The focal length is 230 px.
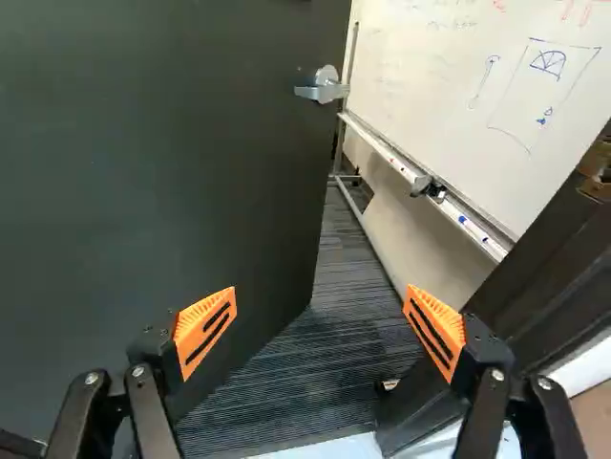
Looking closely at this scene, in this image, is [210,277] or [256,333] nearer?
[210,277]

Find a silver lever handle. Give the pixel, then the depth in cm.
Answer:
(327, 88), 51.0 cm

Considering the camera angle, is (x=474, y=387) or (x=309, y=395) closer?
(x=474, y=387)

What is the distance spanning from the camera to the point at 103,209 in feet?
1.100

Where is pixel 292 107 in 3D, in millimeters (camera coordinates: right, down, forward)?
(-49, -304, 521)

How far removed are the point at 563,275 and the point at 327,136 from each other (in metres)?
0.594

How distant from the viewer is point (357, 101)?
1.530 meters

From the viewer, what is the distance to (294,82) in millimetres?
492

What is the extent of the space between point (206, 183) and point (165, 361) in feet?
1.329

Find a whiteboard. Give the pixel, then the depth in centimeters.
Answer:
(450, 115), 81.0 centimeters

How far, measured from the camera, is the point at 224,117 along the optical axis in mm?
411

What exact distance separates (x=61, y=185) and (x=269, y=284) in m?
0.596

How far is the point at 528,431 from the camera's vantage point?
0.094m

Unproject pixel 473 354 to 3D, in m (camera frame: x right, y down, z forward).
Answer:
(0.077, 0.055, 0.109)

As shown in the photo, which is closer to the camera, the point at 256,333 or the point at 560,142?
the point at 560,142

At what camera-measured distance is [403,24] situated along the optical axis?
3.273 ft

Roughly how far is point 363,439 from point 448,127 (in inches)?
44.98

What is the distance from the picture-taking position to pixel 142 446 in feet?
0.248

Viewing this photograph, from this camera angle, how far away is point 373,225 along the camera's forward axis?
1653mm
